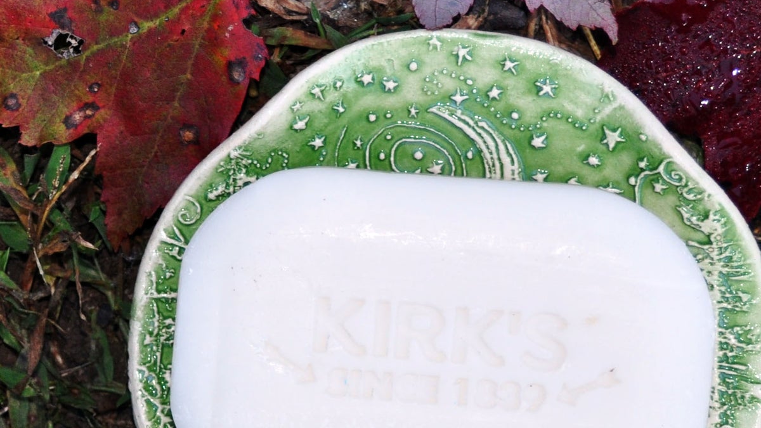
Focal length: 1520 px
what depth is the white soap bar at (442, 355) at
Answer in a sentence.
Looking through the camera, the white soap bar at (442, 355) is about 246 mm away.
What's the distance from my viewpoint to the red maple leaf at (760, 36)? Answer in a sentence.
The image puts the red maple leaf at (760, 36) at a depth of 266 mm.
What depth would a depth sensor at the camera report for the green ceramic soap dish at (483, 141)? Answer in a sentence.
From the viewpoint of this photo, the green ceramic soap dish at (483, 141) is 258 mm away.
